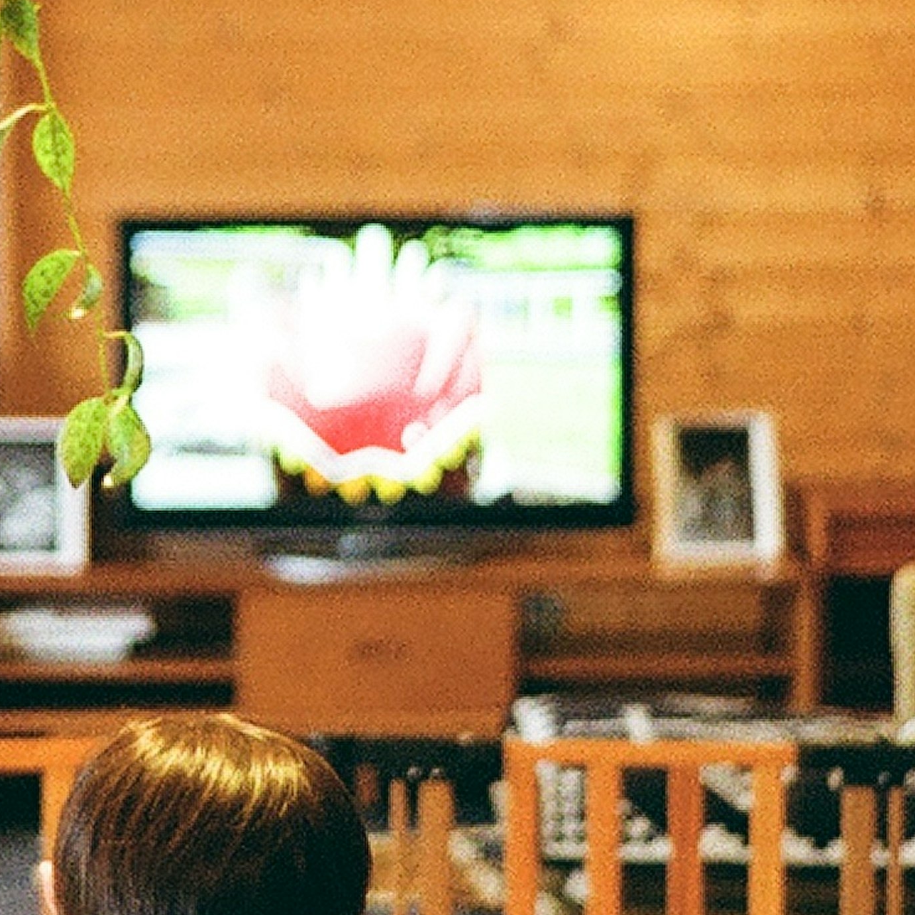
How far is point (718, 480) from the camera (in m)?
6.61
